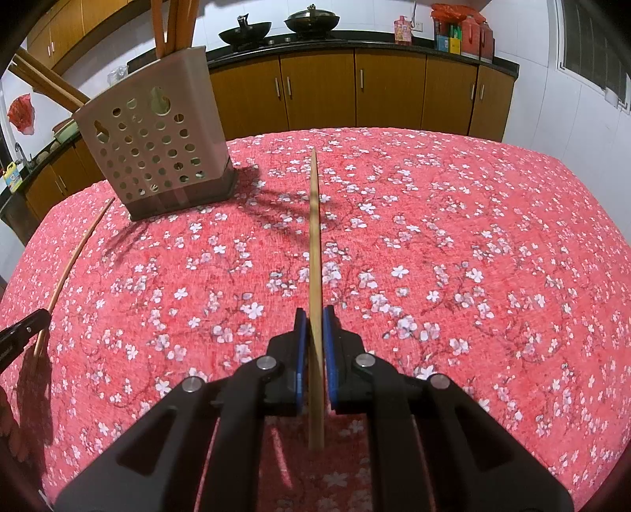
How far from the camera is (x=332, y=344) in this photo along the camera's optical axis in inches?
3.45

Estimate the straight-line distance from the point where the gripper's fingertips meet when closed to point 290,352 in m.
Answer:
0.048

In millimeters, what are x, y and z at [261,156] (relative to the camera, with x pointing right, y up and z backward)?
(-62, 117, -262)

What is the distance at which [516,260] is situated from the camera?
5.57 inches

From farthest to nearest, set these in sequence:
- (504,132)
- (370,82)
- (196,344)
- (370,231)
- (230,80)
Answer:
(504,132), (370,82), (230,80), (370,231), (196,344)

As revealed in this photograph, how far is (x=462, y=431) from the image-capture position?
0.042m

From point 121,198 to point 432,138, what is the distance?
0.397 m

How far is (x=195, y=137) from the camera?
161mm

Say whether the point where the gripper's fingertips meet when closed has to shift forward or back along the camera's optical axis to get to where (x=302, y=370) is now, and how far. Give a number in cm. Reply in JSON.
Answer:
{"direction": "back", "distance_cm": 5.4}

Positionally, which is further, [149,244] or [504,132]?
[504,132]

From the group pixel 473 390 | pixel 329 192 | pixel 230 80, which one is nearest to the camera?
pixel 473 390

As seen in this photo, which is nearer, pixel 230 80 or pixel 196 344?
pixel 196 344

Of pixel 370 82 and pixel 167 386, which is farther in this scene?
pixel 370 82

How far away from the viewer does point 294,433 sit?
0.300ft

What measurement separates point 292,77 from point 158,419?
133.6cm

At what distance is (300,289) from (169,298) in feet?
0.305

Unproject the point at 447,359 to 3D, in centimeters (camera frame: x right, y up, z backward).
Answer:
(7.1, -5.5, -10.7)

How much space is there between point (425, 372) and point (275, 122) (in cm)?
135.3

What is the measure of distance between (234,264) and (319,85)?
4.086 feet

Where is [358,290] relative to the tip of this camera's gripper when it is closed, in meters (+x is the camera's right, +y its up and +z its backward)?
(0.025, 0.017, -0.011)

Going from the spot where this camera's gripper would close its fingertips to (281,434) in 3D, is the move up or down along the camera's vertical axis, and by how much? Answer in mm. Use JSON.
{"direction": "down", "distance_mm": 47}

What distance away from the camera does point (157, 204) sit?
0.669 ft

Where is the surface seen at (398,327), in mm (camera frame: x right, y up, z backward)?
(46, -38, -123)

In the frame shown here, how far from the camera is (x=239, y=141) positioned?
0.977 ft

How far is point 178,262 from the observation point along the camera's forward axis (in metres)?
0.166

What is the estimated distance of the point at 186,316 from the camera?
13.5 cm

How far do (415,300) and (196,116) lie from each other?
20.1cm
